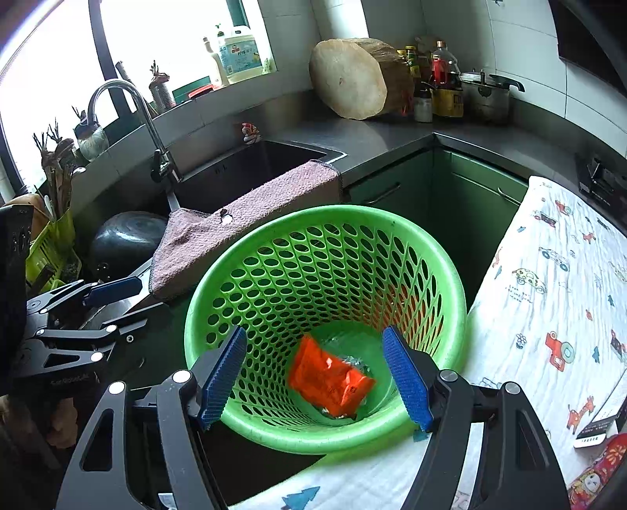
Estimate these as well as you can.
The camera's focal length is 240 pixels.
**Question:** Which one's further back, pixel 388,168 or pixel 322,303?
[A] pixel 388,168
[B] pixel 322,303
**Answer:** A

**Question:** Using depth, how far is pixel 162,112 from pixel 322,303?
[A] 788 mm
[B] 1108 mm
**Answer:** A

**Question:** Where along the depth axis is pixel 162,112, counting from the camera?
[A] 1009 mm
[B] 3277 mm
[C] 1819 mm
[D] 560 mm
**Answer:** D

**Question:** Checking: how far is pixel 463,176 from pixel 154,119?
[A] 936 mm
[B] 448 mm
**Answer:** A

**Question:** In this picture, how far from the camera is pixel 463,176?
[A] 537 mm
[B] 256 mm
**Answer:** A

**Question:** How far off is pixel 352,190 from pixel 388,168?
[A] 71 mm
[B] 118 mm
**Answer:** B

